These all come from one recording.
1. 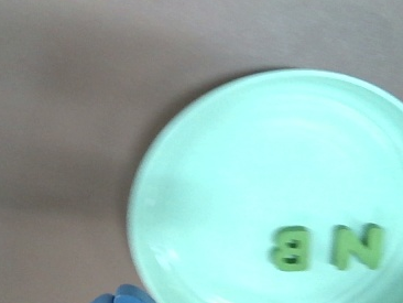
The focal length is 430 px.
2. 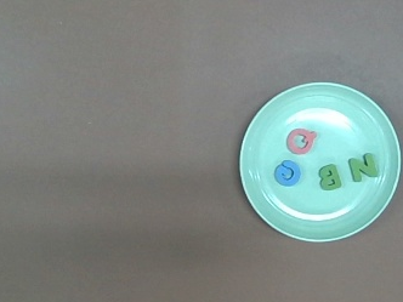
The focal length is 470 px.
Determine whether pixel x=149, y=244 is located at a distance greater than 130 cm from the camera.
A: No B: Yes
A
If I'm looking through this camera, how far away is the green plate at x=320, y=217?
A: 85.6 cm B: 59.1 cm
B
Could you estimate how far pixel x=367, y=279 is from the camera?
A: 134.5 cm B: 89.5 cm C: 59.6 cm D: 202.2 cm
C
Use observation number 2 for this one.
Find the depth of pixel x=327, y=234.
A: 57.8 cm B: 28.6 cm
A
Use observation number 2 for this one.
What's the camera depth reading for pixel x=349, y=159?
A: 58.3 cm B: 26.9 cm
A
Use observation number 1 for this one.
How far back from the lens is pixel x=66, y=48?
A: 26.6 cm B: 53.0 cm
A
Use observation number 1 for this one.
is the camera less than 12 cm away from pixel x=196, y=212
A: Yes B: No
B
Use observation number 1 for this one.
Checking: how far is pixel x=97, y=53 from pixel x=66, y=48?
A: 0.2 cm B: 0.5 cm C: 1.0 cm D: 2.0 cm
D
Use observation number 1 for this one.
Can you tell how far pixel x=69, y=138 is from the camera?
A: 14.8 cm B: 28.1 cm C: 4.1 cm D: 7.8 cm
B
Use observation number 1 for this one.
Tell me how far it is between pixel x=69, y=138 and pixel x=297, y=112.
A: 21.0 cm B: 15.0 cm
B
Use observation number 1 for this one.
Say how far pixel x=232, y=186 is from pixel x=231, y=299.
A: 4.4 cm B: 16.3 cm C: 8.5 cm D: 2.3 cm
C
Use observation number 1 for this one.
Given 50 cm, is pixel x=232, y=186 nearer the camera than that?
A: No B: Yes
B
